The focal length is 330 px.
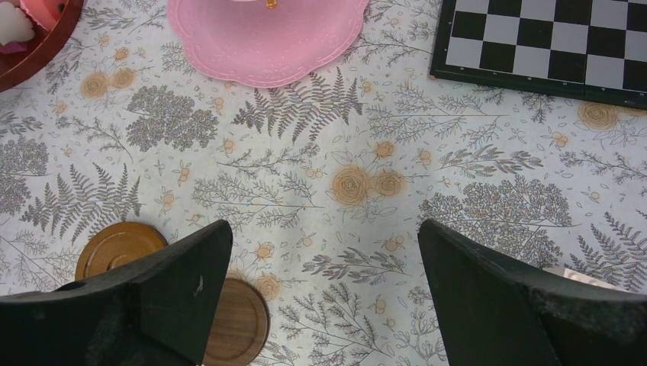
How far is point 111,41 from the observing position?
1.468 feet

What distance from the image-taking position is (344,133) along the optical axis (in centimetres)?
38.0

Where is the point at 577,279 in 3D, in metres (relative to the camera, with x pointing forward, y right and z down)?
(0.269, 0.207, 0.076)

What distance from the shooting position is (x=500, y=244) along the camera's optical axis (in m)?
0.334

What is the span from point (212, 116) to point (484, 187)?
0.324 metres

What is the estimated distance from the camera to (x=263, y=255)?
35.8 cm

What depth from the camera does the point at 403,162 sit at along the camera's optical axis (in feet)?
1.196

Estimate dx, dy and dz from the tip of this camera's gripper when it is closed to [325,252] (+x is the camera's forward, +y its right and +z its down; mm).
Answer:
(202, -1, 52)

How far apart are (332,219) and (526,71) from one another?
0.264m

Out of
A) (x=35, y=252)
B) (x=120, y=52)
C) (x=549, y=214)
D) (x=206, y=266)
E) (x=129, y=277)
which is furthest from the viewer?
(x=120, y=52)

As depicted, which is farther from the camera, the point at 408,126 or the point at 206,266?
the point at 408,126

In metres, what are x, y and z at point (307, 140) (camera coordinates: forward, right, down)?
(0.383, -0.022, -0.053)

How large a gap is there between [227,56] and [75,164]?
0.768 feet

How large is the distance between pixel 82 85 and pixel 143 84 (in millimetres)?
87

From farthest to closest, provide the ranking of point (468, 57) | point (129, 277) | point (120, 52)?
point (120, 52) → point (468, 57) → point (129, 277)

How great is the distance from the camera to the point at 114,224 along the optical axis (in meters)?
0.372

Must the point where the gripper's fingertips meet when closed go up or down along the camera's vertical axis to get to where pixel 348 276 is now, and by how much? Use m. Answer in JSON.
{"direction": "down", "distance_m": 0.075}

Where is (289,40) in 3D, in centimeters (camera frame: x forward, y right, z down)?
(41.0, -4.6, -18.2)

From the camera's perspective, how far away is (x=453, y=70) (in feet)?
1.187

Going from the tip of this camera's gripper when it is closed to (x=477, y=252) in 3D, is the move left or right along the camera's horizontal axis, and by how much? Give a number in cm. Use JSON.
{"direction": "right", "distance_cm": 4.7}

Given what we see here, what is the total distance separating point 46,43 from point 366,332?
0.537 meters

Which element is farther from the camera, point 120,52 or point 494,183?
point 120,52

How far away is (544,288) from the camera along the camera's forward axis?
70 millimetres

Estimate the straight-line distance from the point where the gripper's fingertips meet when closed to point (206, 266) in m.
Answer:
0.054

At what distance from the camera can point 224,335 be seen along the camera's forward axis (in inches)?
13.28

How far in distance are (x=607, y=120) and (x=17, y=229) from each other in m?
0.690

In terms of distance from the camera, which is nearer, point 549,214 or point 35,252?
point 549,214
